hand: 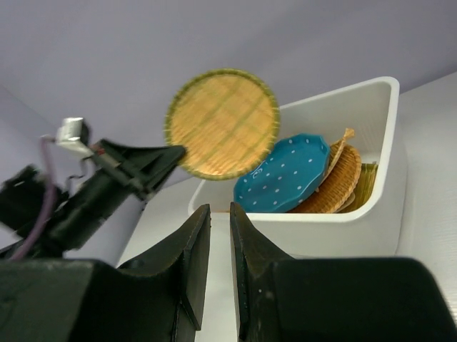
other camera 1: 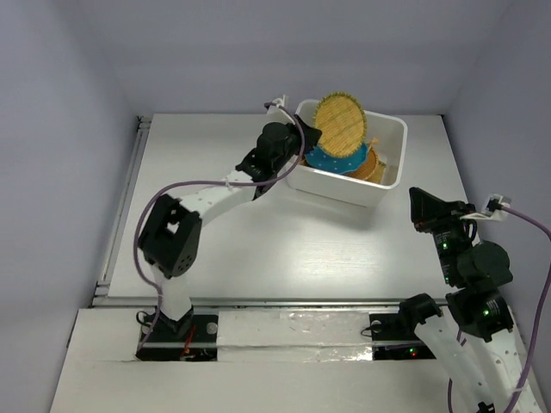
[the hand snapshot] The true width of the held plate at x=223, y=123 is 15 centimeters.
